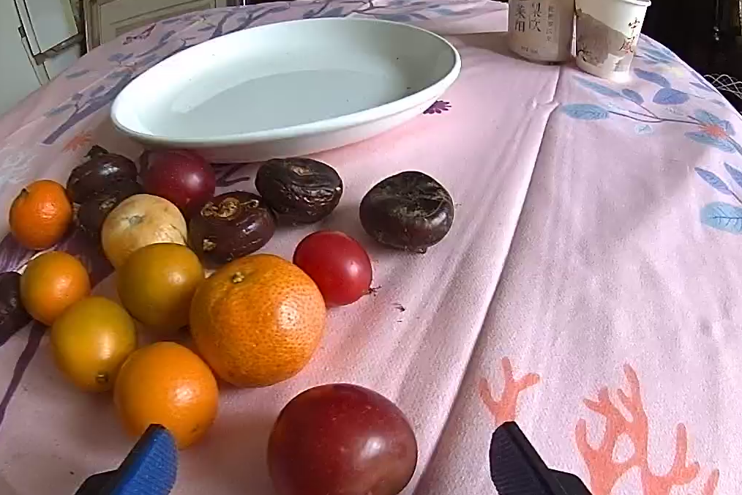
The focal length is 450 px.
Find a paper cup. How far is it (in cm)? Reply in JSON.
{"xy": [610, 15], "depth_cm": 26.2}
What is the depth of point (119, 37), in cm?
61.5
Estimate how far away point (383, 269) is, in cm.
19.1
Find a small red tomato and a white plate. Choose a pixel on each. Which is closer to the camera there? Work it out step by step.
Small red tomato: at (334, 260), depth ~ 16.8 cm
White plate: at (293, 88), depth ~ 32.1 cm
Depths: 16.8 < 32.1
Closer: small red tomato
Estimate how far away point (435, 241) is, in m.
0.19
